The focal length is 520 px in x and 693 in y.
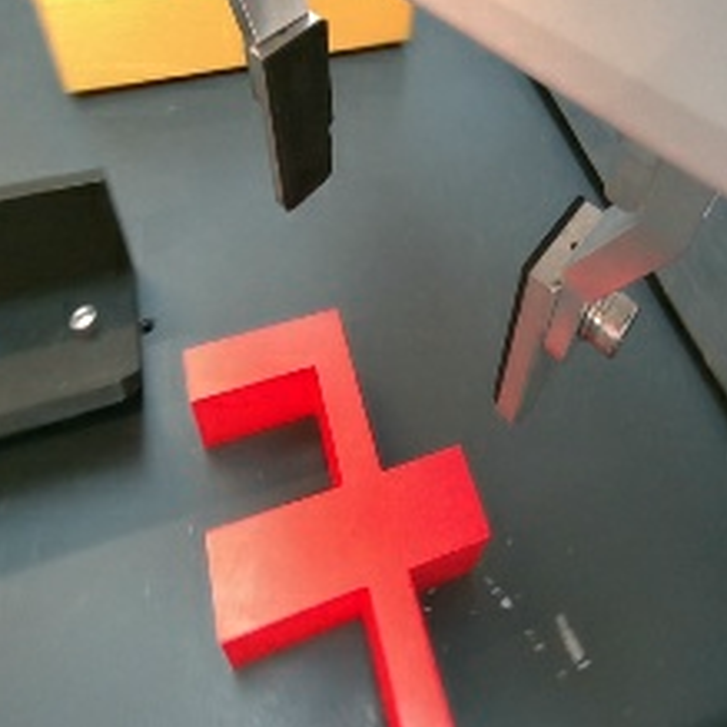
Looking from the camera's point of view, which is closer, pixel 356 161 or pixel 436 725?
pixel 436 725

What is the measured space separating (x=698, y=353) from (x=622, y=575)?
11.2 cm

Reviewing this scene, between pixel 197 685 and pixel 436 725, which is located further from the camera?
pixel 197 685

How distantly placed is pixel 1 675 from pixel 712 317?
0.338m

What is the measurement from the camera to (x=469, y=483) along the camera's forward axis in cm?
19.9

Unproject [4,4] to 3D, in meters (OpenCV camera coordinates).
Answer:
(-0.252, -0.189, 0.370)

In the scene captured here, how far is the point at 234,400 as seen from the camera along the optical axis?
217 millimetres

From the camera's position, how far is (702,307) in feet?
0.874

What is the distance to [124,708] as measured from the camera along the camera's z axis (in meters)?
0.185

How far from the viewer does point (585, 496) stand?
9.16 inches

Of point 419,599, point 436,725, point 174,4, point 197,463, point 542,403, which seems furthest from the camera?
point 174,4

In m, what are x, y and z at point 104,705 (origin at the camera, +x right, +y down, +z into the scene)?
(-0.094, 0.093, 0.185)

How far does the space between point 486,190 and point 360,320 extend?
0.110 meters

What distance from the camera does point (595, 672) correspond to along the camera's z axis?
0.200 m

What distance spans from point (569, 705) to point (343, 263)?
0.189 m

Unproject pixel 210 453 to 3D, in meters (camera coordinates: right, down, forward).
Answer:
(-0.068, 0.030, 0.231)

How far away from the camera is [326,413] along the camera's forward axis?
0.211 metres

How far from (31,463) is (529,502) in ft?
0.717

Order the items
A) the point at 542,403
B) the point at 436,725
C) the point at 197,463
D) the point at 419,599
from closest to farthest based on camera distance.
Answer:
the point at 436,725 < the point at 419,599 < the point at 197,463 < the point at 542,403

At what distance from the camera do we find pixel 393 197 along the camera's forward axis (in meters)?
0.310

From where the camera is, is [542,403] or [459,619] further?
[542,403]

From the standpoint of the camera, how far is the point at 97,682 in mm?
188

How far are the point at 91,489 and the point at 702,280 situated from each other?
12.08 inches
